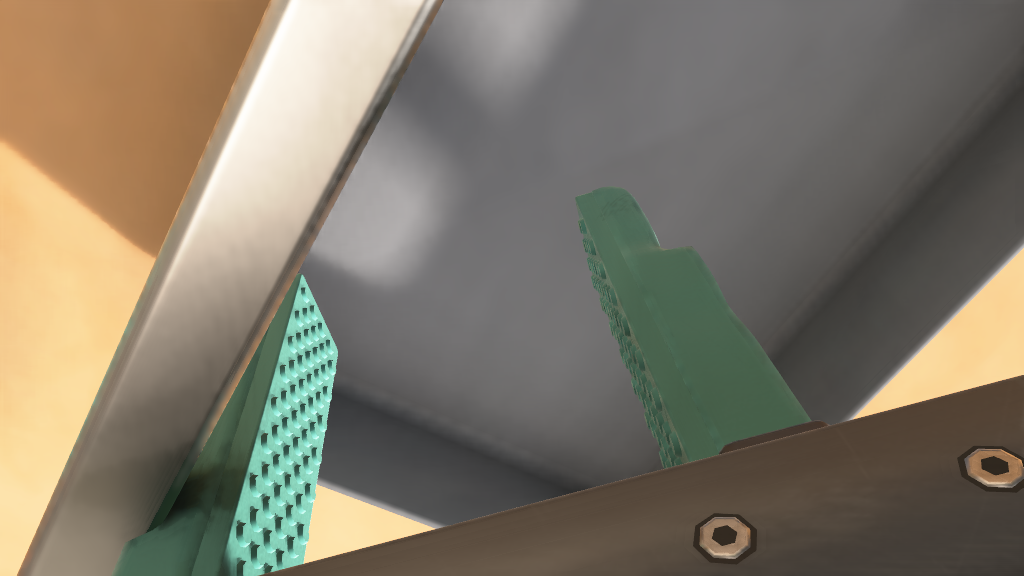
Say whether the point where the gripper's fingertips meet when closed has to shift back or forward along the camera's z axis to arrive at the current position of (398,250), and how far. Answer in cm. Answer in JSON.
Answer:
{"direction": "forward", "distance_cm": 6.7}

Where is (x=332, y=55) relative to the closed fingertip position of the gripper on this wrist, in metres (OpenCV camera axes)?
(-0.004, -0.018, -0.085)

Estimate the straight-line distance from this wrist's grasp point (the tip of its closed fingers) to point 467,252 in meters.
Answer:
0.070

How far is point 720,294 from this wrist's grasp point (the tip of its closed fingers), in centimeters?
6.1

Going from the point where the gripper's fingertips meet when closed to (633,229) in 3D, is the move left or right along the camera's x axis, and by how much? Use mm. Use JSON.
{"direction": "right", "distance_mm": 32}

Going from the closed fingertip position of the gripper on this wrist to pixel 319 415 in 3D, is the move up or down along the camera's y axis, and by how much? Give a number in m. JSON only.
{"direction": "down", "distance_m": 0.025}

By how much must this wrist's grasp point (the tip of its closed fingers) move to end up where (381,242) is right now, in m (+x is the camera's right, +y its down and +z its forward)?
(-0.025, -0.011, 0.066)

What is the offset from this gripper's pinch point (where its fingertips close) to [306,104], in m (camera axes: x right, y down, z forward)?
(-0.007, -0.014, -0.083)

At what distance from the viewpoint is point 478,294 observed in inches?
9.00

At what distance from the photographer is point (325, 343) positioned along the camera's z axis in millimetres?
150

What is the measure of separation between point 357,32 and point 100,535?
6.9 centimetres

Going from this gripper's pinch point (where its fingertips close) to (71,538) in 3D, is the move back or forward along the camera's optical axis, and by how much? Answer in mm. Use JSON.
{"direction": "back", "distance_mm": 59}

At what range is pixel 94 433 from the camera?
8.5cm

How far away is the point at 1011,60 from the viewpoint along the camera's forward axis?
205 mm

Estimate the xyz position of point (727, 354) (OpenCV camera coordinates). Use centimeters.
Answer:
(2.7, 0.8, 9.5)

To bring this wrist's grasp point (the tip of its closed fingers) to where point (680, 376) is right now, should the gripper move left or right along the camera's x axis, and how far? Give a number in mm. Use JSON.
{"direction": "right", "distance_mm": 33}

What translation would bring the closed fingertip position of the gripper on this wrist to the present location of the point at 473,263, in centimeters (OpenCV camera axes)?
(0.1, -0.5, 7.1)

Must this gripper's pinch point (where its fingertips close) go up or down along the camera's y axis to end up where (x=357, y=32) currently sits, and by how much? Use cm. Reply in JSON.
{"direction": "up", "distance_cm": 2.0}
